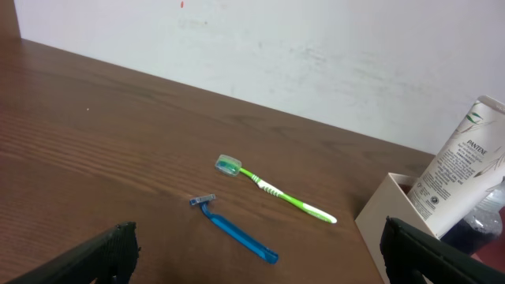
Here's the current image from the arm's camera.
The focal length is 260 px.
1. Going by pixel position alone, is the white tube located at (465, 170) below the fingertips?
No.
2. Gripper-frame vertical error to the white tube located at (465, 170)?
In the tool frame, the vertical correction needed to align with the white tube located at (465, 170) is 5.5 cm down.
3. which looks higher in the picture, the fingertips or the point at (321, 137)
The point at (321, 137) is higher in the picture.
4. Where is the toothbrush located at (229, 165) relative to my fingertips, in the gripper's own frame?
Go 3.6 cm left, 12.3 cm down and 25.2 cm forward.
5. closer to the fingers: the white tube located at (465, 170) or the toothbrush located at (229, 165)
Closer one's the white tube.
